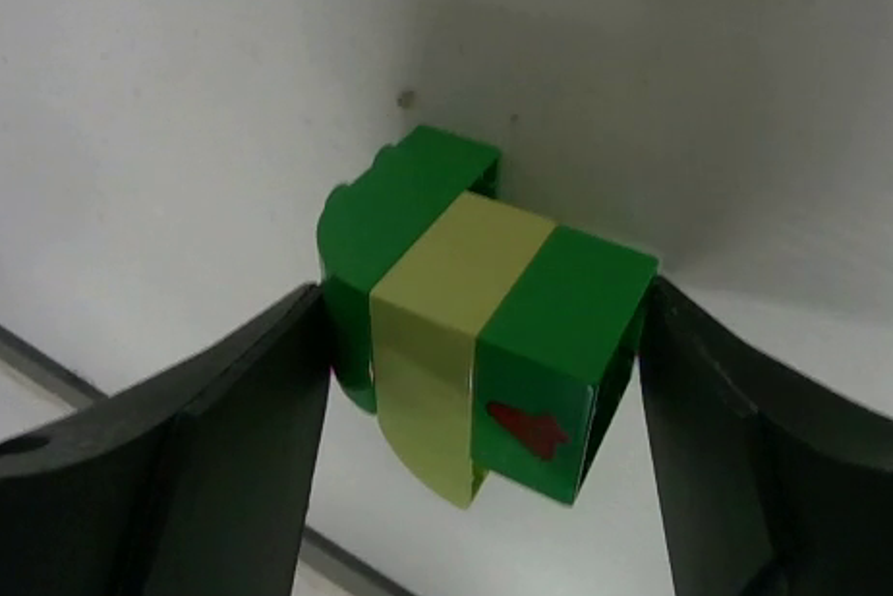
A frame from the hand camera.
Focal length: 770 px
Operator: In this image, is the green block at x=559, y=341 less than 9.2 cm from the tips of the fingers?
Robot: yes
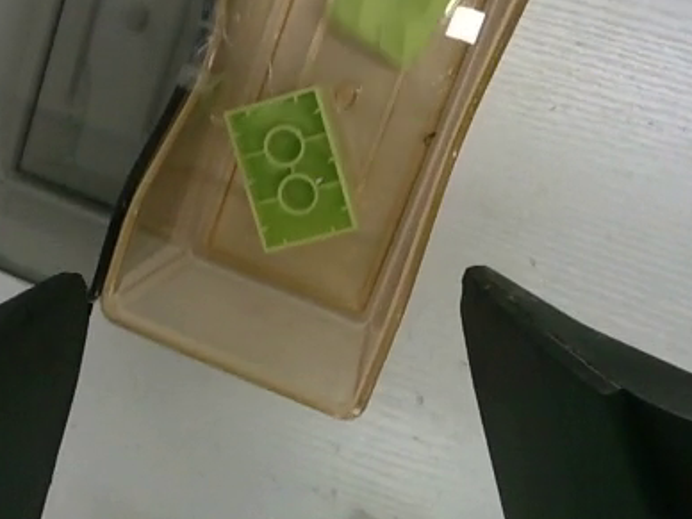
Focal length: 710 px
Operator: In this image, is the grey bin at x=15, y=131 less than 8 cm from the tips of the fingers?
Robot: no
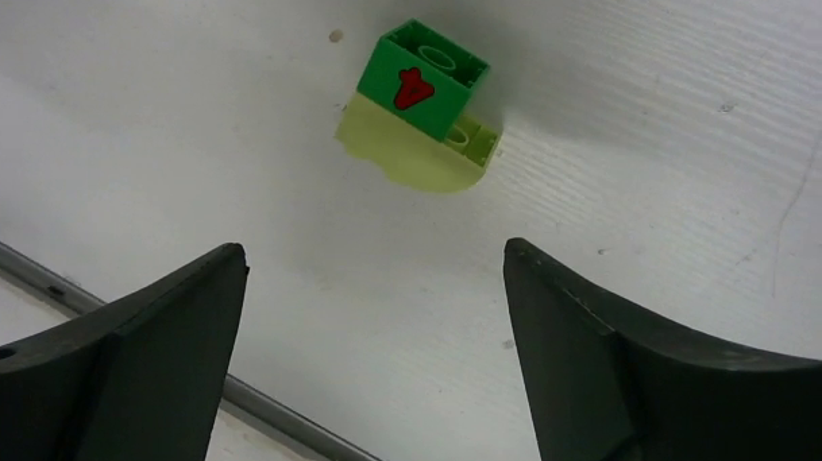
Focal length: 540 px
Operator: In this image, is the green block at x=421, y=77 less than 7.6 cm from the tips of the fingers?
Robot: yes
